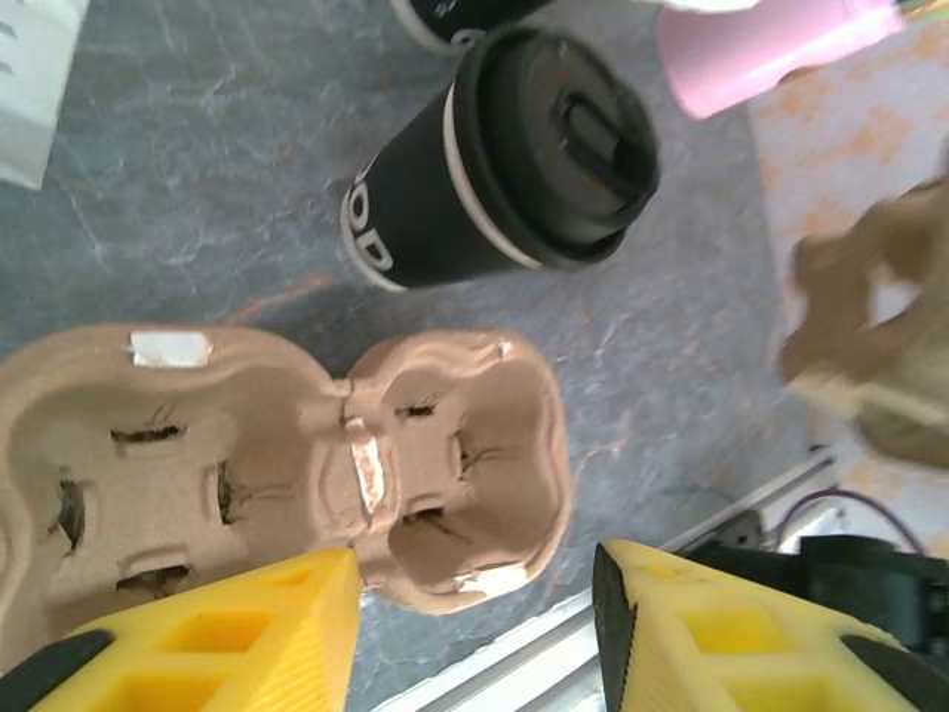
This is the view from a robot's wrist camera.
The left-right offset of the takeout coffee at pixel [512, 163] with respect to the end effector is 1 cm right.
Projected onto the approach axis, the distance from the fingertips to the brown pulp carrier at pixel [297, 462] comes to 9 cm.
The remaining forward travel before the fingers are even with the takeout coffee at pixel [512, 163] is 12 cm.
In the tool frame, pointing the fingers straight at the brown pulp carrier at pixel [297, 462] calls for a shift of 6 cm left and 4 cm down.
